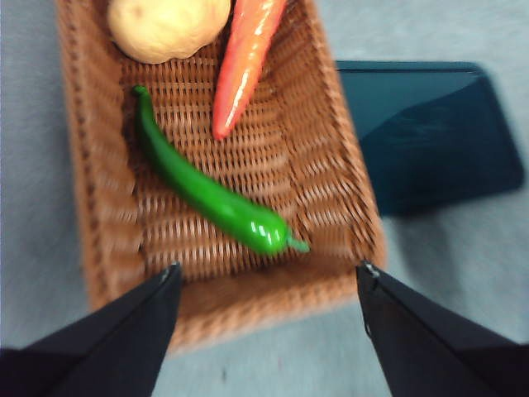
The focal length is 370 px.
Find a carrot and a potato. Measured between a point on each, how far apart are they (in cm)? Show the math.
Carrot: at (245, 62), depth ≈ 29.7 cm
Potato: at (167, 27), depth ≈ 27.1 cm
Difference across the image ≈ 5.7 cm
Depth difference = 29.7 - 27.1 = 2.6 cm
Total distance = √(difference across the image² + depth difference²) = √(5.7² + 2.6²) = 6.3 cm
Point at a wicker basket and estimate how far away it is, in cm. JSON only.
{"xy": [339, 177], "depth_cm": 29.2}
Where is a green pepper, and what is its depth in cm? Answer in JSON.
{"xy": [211, 199], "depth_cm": 26.3}
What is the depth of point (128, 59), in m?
0.303
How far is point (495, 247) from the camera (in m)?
0.398
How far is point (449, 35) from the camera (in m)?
0.477
